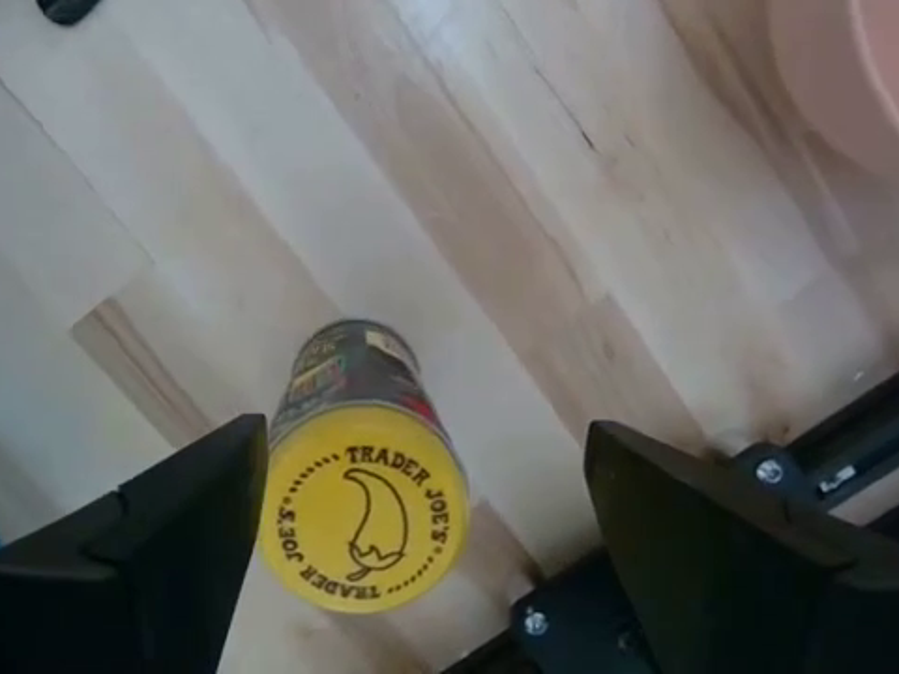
Input: To grab the yellow lid at x=364, y=510, do I steer left or right?
Output: left
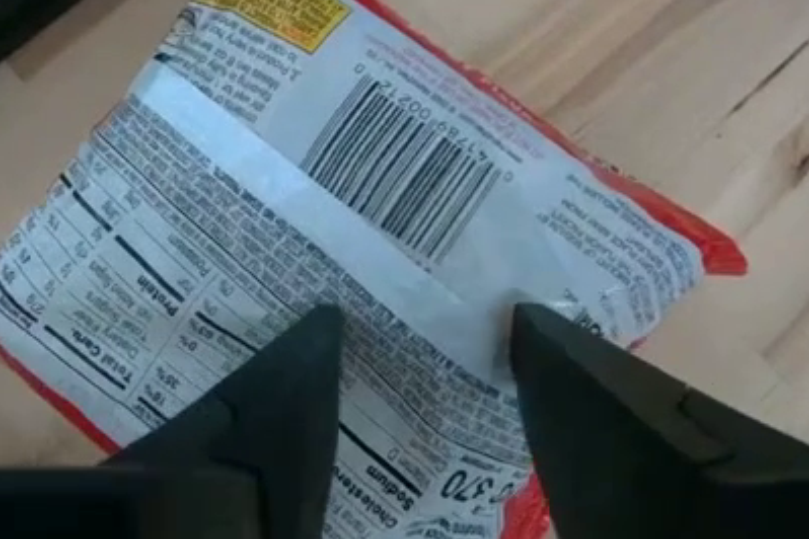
Input: To grab the packet at x=329, y=236, do I steer left or right?
Output: left
